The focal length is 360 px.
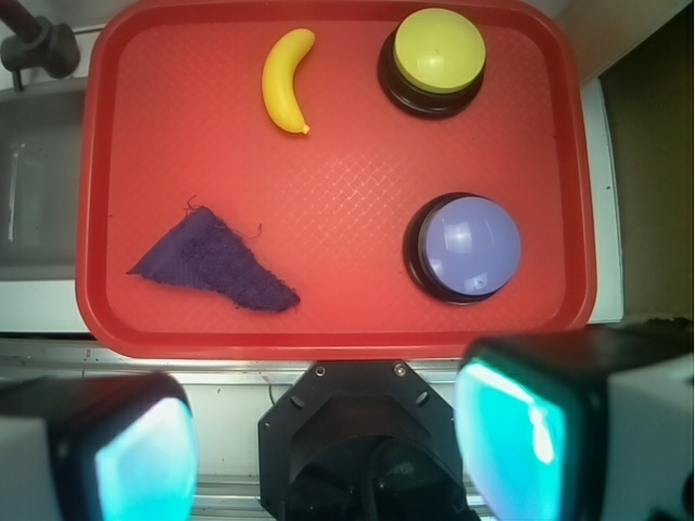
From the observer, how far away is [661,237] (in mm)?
258

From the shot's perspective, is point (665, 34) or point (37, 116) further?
point (37, 116)

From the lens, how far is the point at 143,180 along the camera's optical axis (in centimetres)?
28.4

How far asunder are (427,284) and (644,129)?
8.75 inches

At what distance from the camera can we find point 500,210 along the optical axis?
0.835 ft

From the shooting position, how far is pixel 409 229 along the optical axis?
280 mm

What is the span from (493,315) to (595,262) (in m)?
0.090

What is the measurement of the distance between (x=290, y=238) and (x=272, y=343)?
0.272ft

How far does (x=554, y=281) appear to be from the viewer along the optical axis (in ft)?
0.948

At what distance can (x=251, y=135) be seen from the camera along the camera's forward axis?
28.8cm

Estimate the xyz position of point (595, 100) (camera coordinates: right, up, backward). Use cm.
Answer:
(24.1, 15.0, -30.2)

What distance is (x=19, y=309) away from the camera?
0.280 metres

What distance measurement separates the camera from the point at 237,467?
0.276 m

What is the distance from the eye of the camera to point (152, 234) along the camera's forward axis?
0.282 meters

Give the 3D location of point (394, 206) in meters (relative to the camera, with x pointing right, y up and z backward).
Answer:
(0.052, 0.048, -0.289)

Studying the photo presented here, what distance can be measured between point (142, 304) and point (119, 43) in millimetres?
221

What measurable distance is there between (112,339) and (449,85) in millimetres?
320

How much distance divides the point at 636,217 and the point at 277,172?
302 millimetres

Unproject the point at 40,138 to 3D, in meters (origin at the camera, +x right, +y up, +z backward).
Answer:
(-0.249, 0.110, -0.287)
